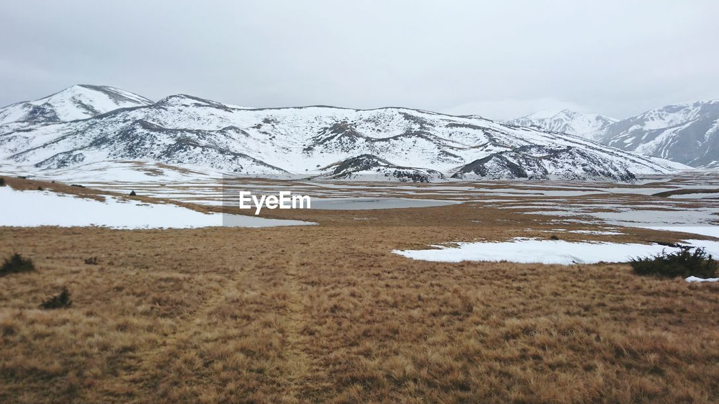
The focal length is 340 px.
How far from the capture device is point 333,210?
58201 mm

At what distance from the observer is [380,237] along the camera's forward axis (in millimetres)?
29960

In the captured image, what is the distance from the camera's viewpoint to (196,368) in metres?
7.42

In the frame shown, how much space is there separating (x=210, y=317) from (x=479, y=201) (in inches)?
3020

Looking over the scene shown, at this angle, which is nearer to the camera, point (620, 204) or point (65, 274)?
point (65, 274)

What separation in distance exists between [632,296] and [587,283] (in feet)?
6.76

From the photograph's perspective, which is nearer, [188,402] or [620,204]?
[188,402]

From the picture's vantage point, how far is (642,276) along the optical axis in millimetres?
15786

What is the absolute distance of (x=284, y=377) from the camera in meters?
7.31

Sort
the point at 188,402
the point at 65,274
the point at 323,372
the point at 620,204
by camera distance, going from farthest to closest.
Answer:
1. the point at 620,204
2. the point at 65,274
3. the point at 323,372
4. the point at 188,402

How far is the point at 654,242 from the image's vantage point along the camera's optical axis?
92.6ft

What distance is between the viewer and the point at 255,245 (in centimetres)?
2418

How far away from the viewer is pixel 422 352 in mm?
8207

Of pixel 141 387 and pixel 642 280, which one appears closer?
pixel 141 387

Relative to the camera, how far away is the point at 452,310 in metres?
11.2

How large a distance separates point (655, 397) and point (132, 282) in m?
15.0

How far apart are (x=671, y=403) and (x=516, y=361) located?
2510 millimetres

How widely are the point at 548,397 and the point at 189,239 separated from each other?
25.3 metres

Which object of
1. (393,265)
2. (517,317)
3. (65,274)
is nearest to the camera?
(517,317)

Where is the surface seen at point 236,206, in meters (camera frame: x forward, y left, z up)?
(59.12, 21.56, -0.96)

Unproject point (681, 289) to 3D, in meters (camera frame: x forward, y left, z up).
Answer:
(13.18, -11.89, -3.26)

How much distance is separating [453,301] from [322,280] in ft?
19.1

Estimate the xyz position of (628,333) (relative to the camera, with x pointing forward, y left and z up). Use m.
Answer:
(8.75, -6.61, -3.27)
